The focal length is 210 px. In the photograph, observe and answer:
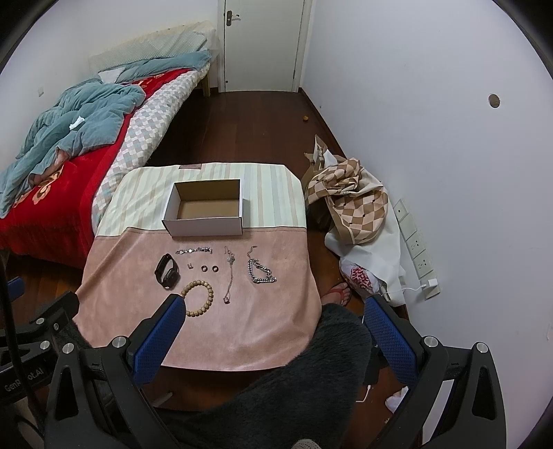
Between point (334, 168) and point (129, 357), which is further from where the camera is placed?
point (334, 168)

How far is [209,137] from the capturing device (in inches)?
56.86

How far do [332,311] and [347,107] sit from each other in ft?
4.237

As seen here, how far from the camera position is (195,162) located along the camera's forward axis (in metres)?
1.280

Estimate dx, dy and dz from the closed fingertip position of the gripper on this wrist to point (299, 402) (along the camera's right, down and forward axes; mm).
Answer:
(37, 225, 124)

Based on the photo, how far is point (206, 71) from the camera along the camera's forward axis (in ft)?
4.633

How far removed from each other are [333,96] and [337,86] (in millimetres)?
121

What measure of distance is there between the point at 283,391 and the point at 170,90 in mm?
1492

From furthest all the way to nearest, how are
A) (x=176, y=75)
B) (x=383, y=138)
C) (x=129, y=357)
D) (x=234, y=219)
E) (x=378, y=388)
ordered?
(x=176, y=75) > (x=383, y=138) > (x=378, y=388) > (x=234, y=219) > (x=129, y=357)

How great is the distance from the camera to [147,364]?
0.203 feet

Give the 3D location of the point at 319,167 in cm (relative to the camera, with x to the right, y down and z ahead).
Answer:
(22.4, -33.4, 101.8)

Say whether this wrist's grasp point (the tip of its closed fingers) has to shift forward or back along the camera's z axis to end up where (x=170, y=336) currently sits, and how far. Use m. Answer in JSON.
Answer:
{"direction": "back", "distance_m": 0.044}

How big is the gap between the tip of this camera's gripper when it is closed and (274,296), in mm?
307

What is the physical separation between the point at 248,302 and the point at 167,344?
0.340m

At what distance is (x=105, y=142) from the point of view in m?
0.586

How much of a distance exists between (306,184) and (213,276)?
76.0 centimetres

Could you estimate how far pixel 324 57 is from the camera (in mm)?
1305

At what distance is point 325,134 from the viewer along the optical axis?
1577mm

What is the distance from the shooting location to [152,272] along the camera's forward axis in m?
0.420

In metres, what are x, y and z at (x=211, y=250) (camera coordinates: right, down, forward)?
(-0.142, 0.036, 0.462)

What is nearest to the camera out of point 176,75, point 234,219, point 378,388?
point 234,219

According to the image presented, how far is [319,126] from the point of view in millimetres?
1661

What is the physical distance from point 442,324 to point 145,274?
0.951 metres

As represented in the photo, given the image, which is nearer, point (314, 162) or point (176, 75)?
point (314, 162)

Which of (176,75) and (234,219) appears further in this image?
(176,75)

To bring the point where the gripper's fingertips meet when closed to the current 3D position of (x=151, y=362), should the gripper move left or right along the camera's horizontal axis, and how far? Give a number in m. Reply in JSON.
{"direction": "left", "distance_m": 0.052}

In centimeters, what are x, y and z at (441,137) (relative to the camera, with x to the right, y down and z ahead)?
(58.5, -34.0, 52.1)
